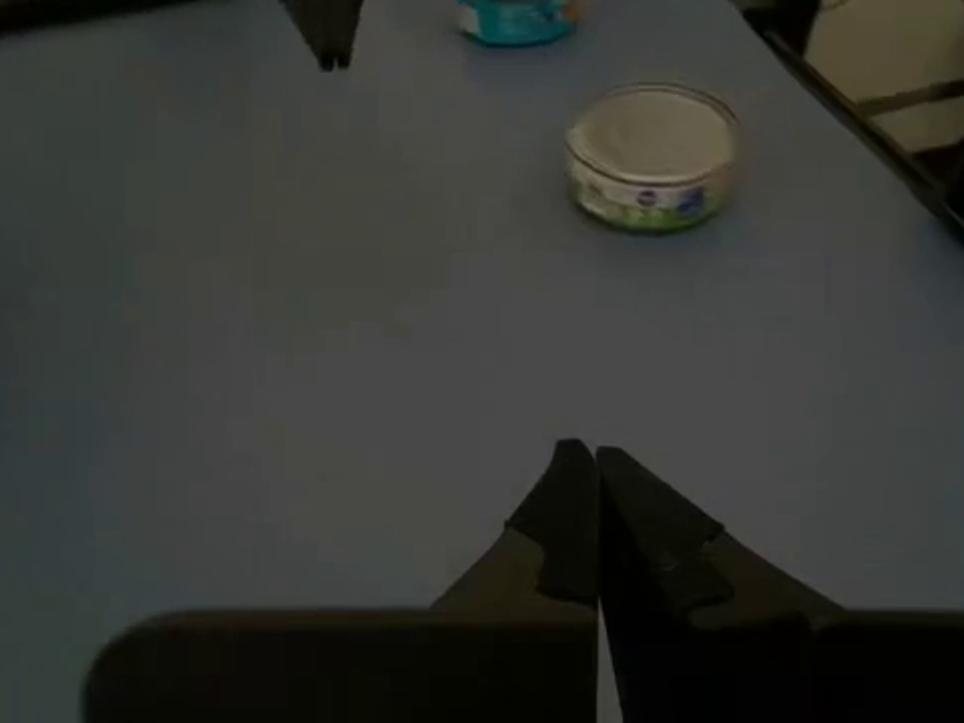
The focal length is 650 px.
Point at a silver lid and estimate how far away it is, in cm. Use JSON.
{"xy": [655, 137], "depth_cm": 31.7}
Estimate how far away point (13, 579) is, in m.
0.23
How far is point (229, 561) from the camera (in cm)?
23.4
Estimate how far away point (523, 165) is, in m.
0.36
